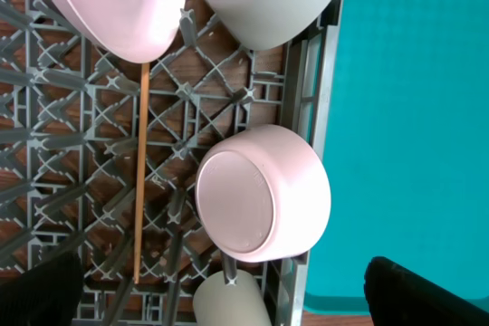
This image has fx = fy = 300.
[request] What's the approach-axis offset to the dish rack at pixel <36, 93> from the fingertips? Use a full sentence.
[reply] Measured along the approach axis, the fingertips are short of the dish rack at pixel <36, 93> by 21.8 centimeters.
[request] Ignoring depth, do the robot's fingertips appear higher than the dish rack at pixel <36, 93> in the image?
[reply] No.
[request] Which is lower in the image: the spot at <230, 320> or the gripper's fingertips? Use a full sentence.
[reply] The spot at <230, 320> is lower in the image.
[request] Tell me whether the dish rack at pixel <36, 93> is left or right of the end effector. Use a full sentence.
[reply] To reach the dish rack at pixel <36, 93>, the hand has to go left.
